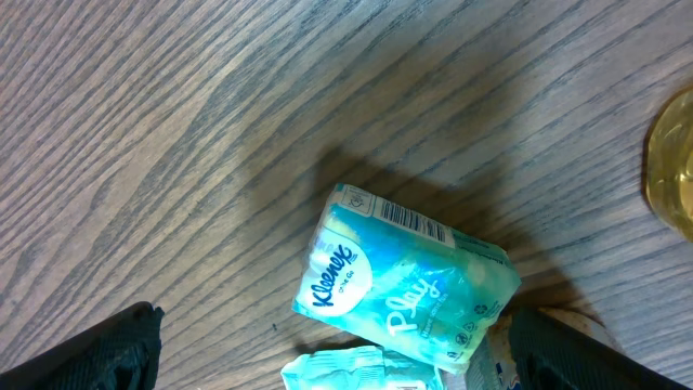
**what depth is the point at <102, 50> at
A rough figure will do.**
Approx. 14 cm.

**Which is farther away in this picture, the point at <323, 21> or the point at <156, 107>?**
The point at <156, 107>.

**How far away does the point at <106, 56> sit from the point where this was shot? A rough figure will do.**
Approx. 14 cm.

